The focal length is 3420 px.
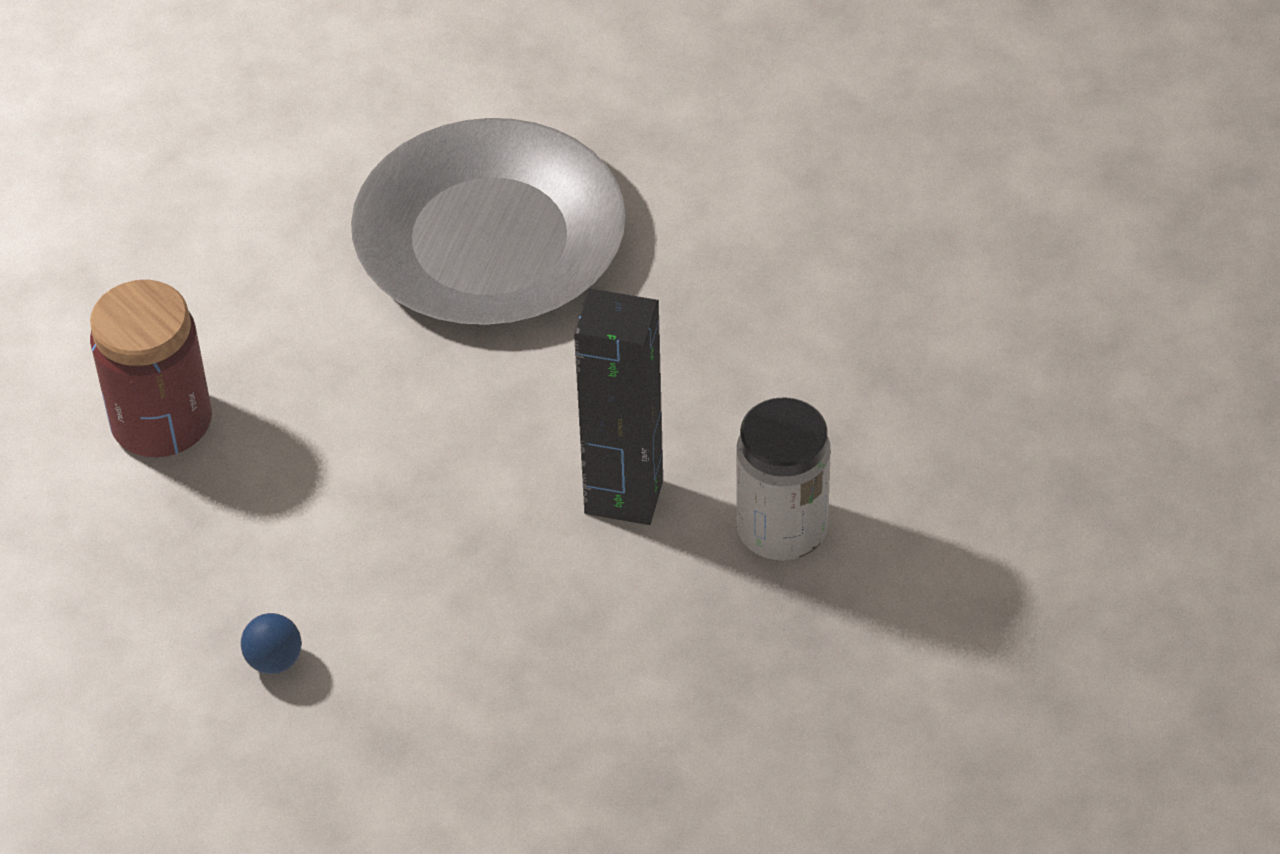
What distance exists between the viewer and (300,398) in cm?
233.6

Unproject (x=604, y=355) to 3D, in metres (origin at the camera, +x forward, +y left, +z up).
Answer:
(2.131, 0.022, 0.045)

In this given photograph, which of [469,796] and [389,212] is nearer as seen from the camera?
[469,796]

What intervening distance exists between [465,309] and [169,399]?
0.743ft

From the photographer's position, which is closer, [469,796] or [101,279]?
[469,796]

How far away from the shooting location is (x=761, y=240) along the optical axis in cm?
241.4

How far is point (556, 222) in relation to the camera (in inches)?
95.40

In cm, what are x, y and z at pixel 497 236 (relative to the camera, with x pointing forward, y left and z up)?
(241.6, 10.1, 13.5)

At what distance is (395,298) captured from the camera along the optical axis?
236.0cm

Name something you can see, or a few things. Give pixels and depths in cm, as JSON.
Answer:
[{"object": "box", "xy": [619, 405], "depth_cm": 216.7}, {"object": "ball", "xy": [271, 643], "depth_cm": 216.9}]

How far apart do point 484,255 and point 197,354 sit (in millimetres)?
245

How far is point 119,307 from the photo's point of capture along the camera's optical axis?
224.0 cm

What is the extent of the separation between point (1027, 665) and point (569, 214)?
48.7cm

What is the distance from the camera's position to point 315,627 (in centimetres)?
221.9

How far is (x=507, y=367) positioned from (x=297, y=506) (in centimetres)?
18.0

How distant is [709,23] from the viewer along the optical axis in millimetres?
2546

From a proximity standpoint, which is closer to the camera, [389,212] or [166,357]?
[166,357]

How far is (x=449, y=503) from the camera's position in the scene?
7.474 ft
